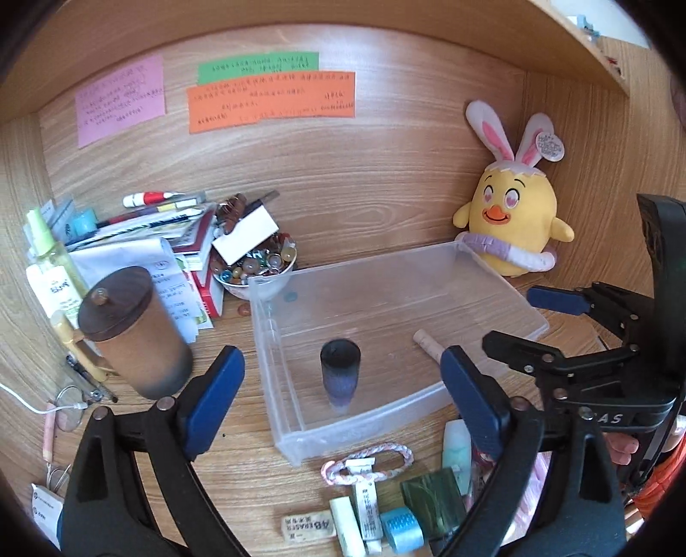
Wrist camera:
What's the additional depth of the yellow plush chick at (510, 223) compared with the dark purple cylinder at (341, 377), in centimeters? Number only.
15.1
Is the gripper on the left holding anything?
No, its jaws are open and empty.
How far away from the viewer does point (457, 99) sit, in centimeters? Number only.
30.6
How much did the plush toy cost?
I can't tell its price from the photo.
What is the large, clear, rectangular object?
A plastic bin
